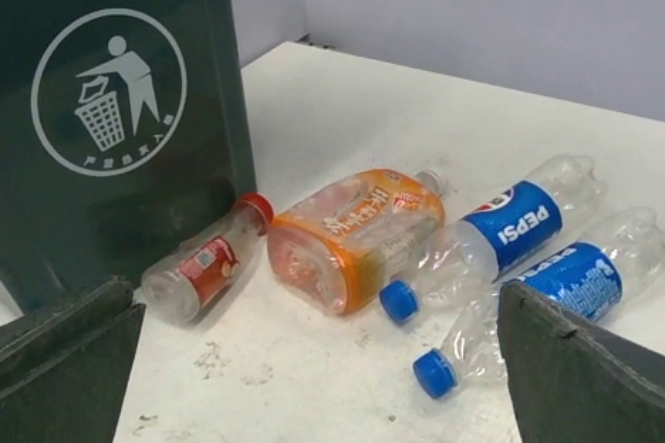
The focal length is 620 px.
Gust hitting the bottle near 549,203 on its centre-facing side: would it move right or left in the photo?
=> right
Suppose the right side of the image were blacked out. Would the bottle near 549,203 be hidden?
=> yes
